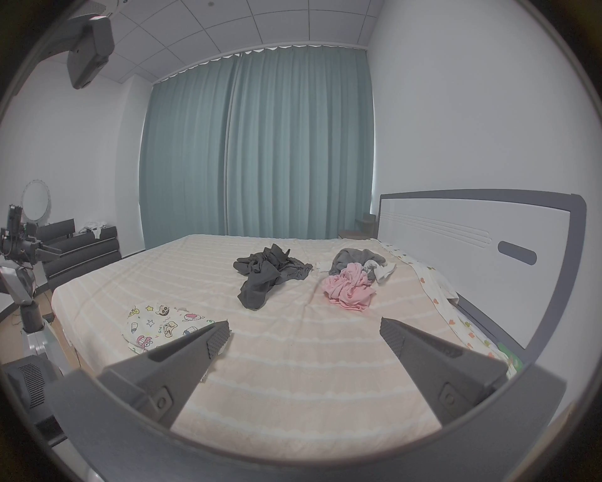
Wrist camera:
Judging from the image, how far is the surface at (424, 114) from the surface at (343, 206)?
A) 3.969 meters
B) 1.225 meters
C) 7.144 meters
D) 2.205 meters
B) 1.225 meters
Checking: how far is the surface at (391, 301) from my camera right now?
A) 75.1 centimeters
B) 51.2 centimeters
B) 51.2 centimeters
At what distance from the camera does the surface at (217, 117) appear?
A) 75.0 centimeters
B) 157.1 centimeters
B) 157.1 centimeters
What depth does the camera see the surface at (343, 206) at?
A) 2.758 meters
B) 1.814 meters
B) 1.814 meters
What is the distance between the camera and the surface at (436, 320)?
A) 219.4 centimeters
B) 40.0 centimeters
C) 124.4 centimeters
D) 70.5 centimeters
B) 40.0 centimeters
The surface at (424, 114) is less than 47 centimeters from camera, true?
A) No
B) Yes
A) No
